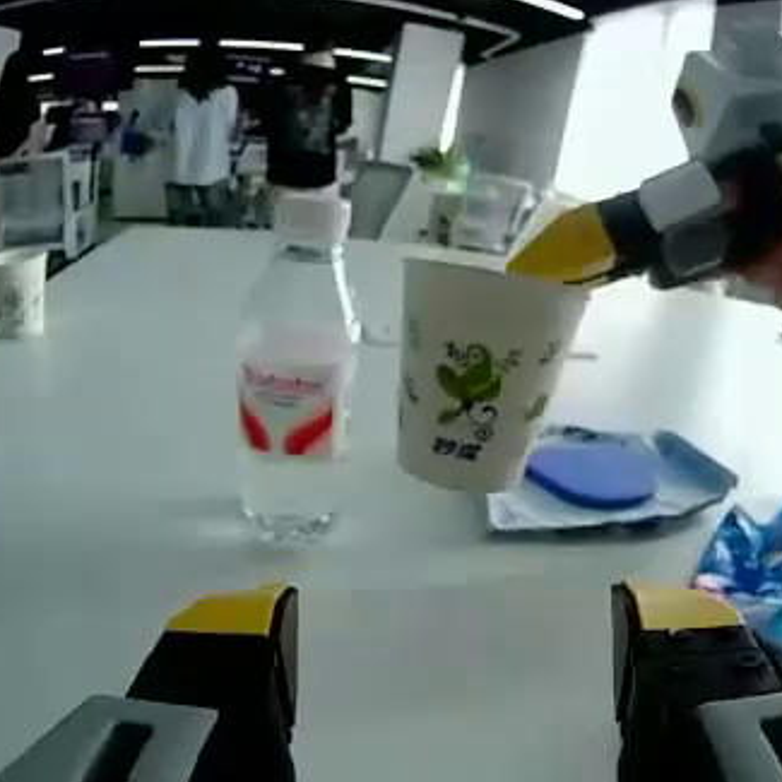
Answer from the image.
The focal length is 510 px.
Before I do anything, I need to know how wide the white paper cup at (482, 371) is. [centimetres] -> 5.9 cm
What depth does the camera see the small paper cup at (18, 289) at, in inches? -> 14.9 in
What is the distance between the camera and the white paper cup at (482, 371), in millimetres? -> 178 mm
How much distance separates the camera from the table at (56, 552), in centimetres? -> 20.2 cm
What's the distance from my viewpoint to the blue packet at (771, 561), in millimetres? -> 275 mm
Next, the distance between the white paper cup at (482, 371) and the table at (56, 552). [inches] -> 9.4 in
